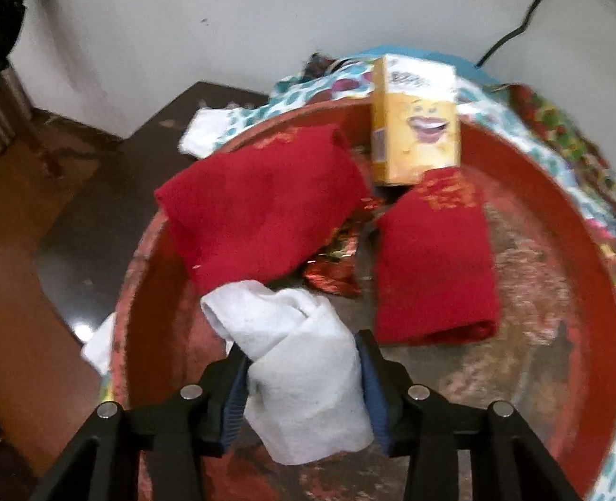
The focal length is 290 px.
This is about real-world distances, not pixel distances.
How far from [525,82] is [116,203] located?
0.571m

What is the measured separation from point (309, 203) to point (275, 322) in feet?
0.176

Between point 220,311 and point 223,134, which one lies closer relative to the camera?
point 220,311

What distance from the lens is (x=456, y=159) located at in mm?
161

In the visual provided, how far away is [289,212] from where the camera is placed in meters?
0.126

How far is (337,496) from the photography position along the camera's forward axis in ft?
0.340

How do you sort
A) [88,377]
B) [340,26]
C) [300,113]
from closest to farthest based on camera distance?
[300,113], [340,26], [88,377]

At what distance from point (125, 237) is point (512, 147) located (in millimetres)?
429

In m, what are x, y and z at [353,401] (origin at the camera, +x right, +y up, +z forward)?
(0.016, -0.053, 0.092)

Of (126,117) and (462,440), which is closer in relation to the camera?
(462,440)

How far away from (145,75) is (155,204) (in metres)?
0.484

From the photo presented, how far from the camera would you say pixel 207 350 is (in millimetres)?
136

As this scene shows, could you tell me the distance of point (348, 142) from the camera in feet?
0.650

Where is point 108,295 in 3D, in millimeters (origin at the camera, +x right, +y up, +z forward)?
(-242, -53, 289)

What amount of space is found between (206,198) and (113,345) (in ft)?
0.260

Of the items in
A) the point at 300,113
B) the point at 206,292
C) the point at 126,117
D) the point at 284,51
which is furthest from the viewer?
the point at 126,117

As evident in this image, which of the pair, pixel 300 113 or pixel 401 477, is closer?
pixel 401 477

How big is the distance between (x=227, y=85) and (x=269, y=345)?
0.555 metres

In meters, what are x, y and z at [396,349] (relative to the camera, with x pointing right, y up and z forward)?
(0.046, -0.051, 0.141)

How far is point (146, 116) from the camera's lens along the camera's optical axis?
0.717 m

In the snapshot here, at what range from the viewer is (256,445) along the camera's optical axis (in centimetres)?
11.5

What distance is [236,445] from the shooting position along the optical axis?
0.114 meters

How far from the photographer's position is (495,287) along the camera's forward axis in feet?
0.365
